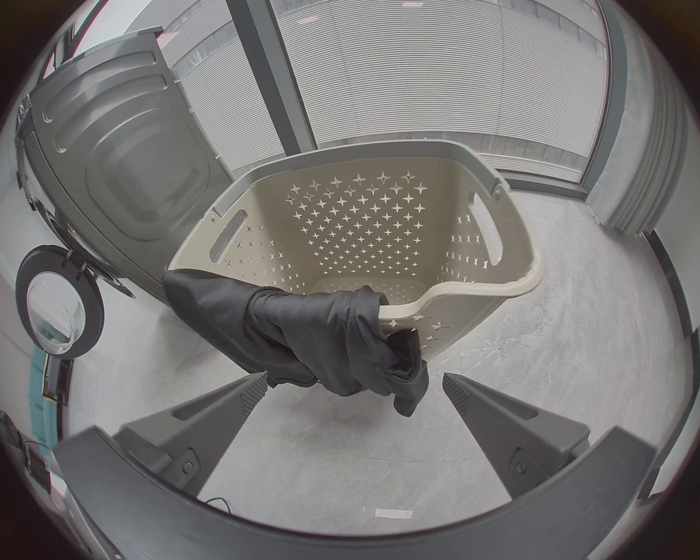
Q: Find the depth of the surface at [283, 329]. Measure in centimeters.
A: 15.3cm
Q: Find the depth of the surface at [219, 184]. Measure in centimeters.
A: 42.2cm
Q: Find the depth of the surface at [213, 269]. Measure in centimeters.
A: 24.2cm
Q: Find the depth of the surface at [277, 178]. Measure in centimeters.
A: 30.2cm
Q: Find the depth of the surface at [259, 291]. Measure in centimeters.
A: 16.7cm
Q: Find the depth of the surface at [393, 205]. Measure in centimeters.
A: 32.2cm
